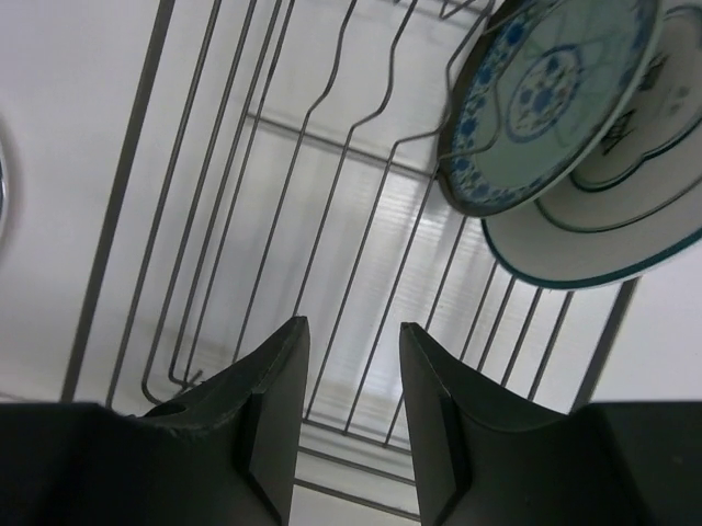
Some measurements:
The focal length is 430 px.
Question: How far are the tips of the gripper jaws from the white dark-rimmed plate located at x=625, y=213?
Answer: 13.5 cm

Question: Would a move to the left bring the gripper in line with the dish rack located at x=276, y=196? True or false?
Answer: true

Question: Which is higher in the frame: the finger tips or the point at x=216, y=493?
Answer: the finger tips

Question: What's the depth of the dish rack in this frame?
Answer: 30.5 cm

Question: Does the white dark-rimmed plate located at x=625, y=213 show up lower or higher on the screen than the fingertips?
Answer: higher

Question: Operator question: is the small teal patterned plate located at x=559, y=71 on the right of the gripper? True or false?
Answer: true

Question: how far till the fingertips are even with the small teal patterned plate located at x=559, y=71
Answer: 13.9 cm

